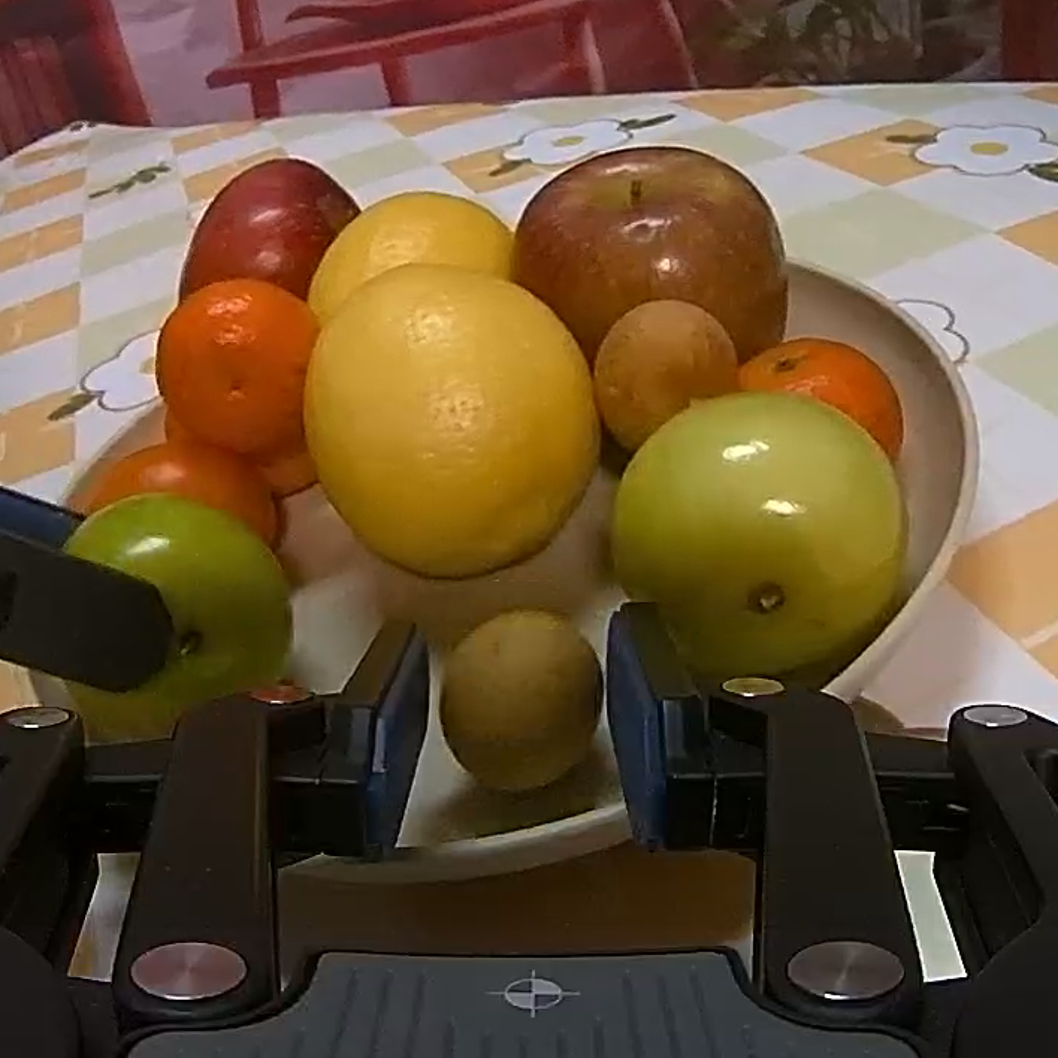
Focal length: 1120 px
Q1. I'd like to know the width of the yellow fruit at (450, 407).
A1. roughly 5.3cm

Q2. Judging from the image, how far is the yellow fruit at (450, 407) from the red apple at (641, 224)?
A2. My estimate is 6.2cm.

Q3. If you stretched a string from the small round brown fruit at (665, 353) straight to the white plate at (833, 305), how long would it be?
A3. Around 6.6cm.

